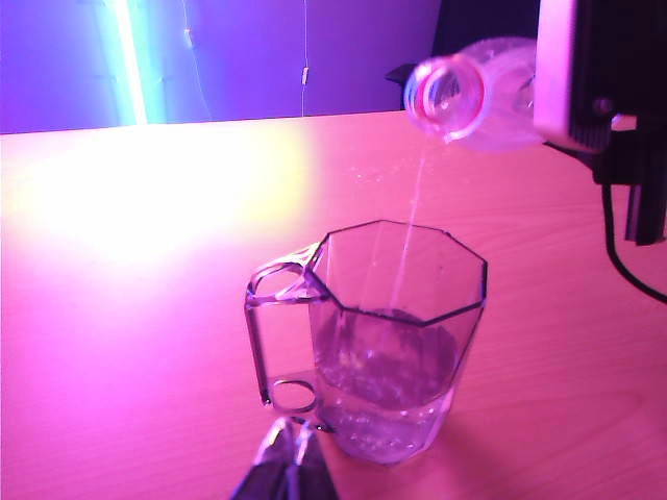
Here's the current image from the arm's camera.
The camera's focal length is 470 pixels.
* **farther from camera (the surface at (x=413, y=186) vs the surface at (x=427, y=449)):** surface at (x=413, y=186)
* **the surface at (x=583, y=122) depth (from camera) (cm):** 19.7
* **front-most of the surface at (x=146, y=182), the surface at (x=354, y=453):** surface at (x=354, y=453)
